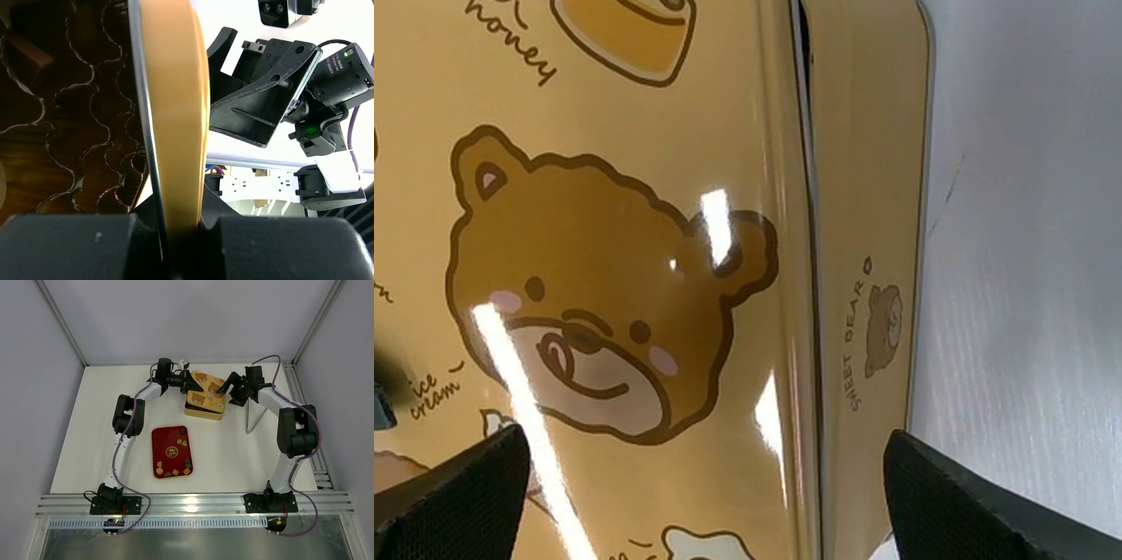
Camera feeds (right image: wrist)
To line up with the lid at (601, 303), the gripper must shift left.
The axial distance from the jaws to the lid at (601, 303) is 1.0 in.
